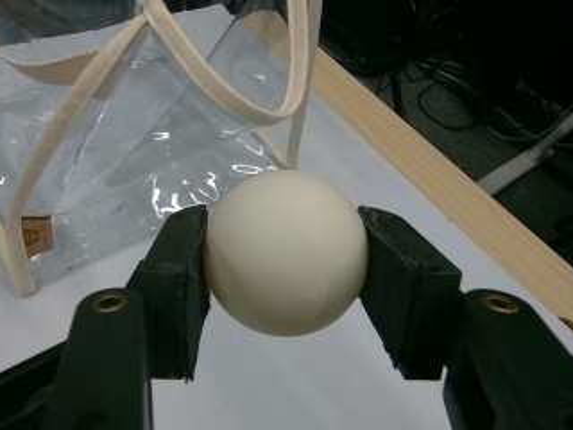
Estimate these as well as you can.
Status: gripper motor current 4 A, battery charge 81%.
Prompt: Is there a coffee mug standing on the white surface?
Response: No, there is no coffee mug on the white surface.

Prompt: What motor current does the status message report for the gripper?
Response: 4 A

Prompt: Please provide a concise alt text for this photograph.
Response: A black two-fingered gripper holds a pale round object above a white surface, near a transparent item with fabric trim.

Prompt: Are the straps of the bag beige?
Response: Yes, they are.

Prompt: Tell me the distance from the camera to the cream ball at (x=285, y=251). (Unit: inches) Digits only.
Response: 3.1

